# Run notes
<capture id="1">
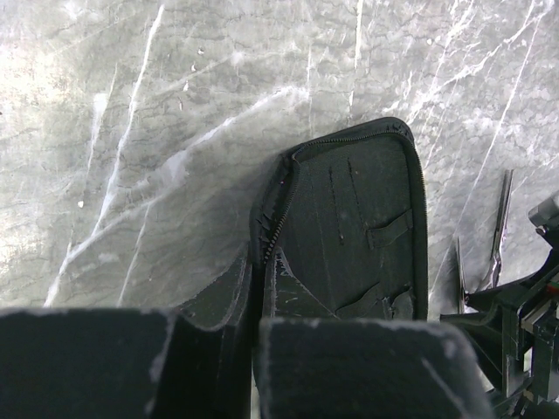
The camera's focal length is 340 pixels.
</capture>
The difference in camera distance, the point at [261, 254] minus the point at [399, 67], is -11.2 cm.
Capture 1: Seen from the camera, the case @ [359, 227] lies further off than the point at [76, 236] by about 9.0 cm.
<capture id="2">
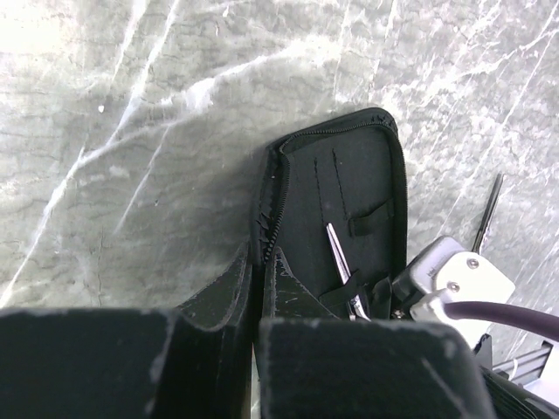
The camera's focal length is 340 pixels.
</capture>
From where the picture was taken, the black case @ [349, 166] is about 23.3 cm away.
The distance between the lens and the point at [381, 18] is 21.6 cm.
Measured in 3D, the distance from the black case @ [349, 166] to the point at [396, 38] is 9.1 cm.
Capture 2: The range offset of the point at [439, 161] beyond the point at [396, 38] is 6.5 cm.
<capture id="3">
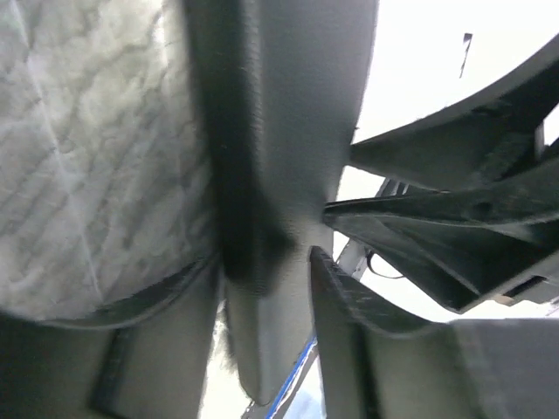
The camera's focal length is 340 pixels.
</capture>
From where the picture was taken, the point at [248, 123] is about 11.0 cm away.
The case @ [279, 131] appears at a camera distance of 12.3 cm.
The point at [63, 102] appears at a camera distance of 7.8 cm.
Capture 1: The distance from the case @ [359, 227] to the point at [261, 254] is 13.9 cm.
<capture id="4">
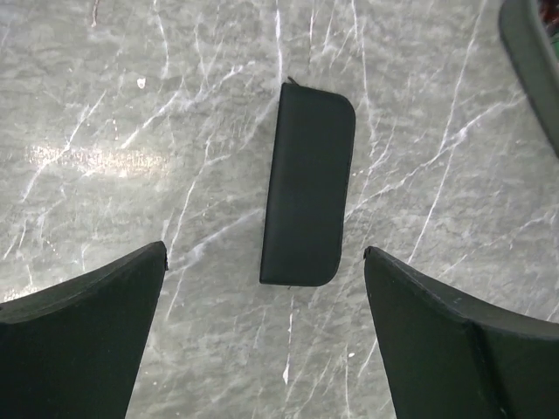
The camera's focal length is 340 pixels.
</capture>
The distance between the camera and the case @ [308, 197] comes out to 38.9 cm.
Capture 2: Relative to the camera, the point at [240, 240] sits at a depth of 21.0 cm.
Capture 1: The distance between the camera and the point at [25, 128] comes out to 14.2 cm.
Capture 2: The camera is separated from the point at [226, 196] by 19.6 cm.
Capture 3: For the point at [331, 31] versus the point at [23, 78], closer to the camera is the point at [23, 78].
